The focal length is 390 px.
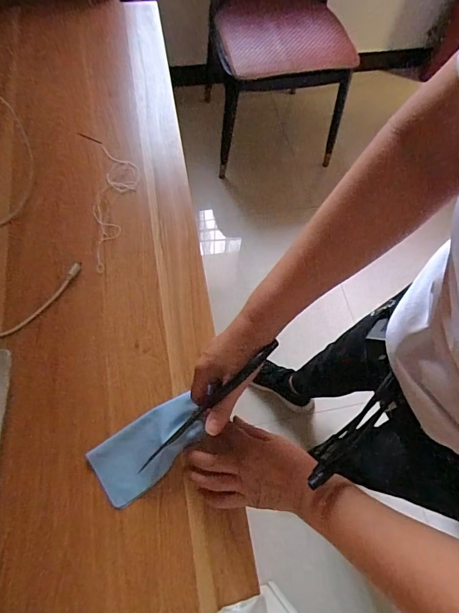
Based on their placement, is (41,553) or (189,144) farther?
(189,144)

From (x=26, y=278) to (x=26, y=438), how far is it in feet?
0.736

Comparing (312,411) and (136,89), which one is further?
(312,411)

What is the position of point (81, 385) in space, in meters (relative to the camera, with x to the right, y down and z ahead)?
(-0.183, 0.098, 0.479)

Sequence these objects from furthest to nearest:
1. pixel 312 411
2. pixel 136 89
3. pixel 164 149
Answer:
1. pixel 312 411
2. pixel 136 89
3. pixel 164 149

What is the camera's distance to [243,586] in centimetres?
38.9

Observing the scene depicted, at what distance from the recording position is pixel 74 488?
42.1 centimetres

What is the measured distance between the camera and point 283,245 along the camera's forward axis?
6.633 ft

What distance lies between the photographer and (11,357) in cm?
47.2

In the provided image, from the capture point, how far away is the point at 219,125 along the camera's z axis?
5.717 feet

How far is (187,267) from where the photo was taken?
56.2 centimetres

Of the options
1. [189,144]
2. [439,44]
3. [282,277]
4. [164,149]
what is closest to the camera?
[282,277]

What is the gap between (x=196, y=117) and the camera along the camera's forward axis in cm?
172.9

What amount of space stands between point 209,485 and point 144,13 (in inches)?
37.45

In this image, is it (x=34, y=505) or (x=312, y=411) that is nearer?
(x=34, y=505)

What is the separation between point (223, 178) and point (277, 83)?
462 mm

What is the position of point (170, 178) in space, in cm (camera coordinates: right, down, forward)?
(-9.6, -20.9, 64.3)

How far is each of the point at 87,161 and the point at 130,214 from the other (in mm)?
138

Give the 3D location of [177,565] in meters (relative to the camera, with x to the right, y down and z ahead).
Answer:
(-0.054, 0.270, 0.401)

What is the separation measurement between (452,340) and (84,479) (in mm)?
392

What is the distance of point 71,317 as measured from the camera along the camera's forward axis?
1.712 feet

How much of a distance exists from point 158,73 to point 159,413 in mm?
662

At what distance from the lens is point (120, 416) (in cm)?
46.4
